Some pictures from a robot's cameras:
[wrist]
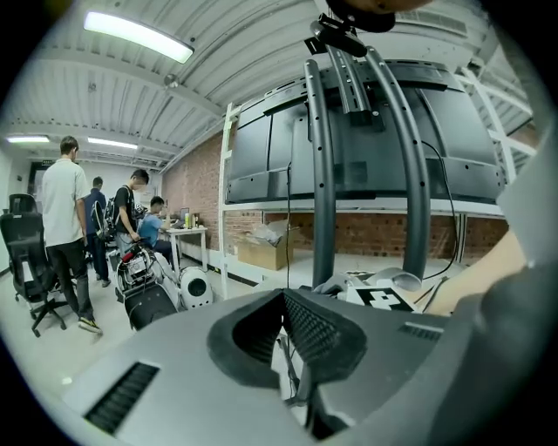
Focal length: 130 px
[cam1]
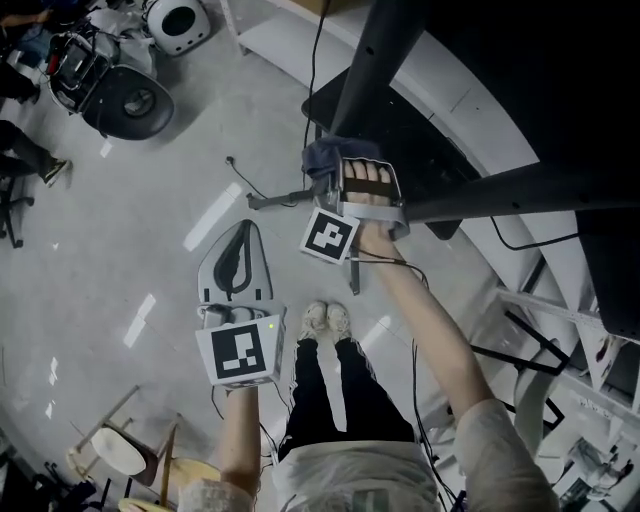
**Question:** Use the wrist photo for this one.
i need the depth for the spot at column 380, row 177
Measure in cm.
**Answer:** Along the camera's viewing axis, the spot at column 380, row 177 is 27.2 cm out.

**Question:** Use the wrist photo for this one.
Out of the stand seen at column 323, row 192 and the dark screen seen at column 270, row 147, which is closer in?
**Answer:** Weighing the stand seen at column 323, row 192 against the dark screen seen at column 270, row 147 for camera distance, the nearer is the stand.

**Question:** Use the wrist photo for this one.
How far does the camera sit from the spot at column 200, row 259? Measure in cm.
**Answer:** The estimated depth of the spot at column 200, row 259 from the camera is 229.2 cm.

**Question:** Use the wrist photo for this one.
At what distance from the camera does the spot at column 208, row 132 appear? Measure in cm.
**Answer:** The z-distance from the camera to the spot at column 208, row 132 is 197.2 cm.

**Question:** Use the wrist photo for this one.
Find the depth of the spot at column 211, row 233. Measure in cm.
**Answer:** The depth of the spot at column 211, row 233 is 210.5 cm.

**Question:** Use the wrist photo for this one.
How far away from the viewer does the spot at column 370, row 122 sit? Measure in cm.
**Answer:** Measured from the camera, the spot at column 370, row 122 is 27.3 cm away.

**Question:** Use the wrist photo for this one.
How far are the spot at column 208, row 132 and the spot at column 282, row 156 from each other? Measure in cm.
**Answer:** The segment joining the spot at column 208, row 132 and the spot at column 282, row 156 has a length of 247.0 cm.

